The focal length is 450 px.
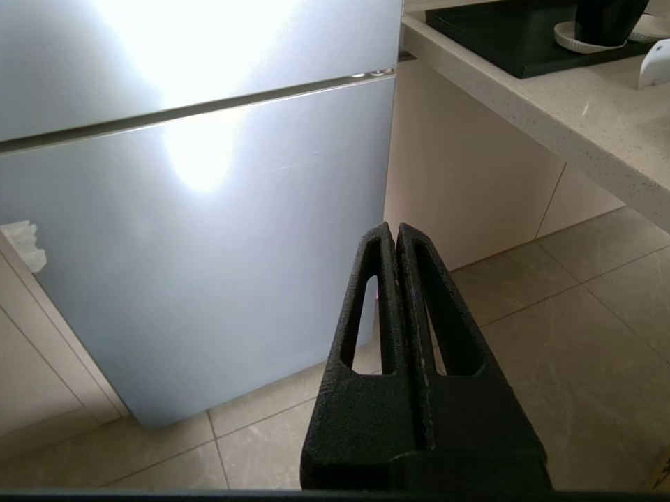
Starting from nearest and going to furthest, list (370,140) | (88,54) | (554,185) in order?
1. (88,54)
2. (370,140)
3. (554,185)

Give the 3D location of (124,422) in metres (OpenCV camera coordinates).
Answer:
(-0.522, 0.426, 1.153)

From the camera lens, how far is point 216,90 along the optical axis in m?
0.639

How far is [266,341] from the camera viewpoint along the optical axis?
1058 millimetres

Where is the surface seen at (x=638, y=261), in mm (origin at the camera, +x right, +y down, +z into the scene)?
(1046, 36, 1511)

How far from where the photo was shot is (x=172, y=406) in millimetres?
1074

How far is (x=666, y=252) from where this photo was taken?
1536mm

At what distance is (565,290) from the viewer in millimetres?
1431

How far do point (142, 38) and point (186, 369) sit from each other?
685 millimetres

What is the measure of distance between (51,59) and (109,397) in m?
0.814

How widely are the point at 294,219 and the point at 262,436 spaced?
588mm

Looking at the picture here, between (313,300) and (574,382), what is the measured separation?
76.5 centimetres

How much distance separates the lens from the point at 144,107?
617 millimetres

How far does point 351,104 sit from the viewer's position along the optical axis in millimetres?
744

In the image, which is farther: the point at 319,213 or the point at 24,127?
the point at 319,213

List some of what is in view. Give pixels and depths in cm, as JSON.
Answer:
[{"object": "tiled floor", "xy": [578, 327], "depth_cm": 133.0}]

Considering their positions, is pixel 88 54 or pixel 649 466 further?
pixel 649 466

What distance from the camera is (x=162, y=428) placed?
114.2cm
